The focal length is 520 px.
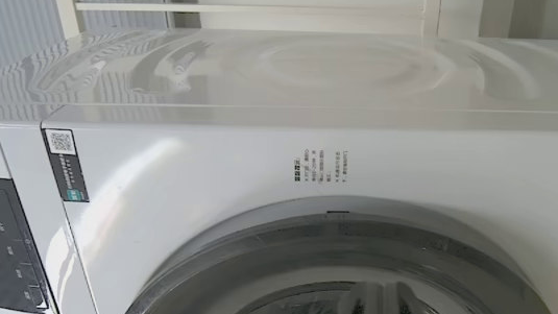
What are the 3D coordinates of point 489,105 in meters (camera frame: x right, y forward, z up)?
(0.188, 0.441, 0.046)

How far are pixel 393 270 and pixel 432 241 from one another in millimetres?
42

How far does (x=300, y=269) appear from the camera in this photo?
0.426 metres

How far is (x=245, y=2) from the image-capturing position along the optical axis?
1.209 meters

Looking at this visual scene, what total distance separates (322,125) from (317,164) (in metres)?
0.032

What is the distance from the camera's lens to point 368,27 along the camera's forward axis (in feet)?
3.890

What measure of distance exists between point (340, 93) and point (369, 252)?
0.161 m

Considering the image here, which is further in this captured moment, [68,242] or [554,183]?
[68,242]

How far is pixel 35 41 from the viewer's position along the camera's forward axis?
129.5 centimetres

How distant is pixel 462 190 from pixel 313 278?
14.8 cm

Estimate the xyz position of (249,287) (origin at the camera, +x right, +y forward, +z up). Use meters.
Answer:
(-0.024, 0.445, -0.113)

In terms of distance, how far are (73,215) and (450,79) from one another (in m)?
0.374

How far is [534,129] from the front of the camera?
39.0cm

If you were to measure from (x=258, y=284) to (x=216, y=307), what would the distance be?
48 millimetres

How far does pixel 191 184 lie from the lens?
1.443ft

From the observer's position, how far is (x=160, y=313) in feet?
1.473

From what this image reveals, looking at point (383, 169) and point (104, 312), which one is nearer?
point (383, 169)

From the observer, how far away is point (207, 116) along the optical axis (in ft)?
1.440

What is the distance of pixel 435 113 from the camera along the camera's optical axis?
0.432m

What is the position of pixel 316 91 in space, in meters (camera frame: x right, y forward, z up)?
(0.037, 0.494, 0.061)
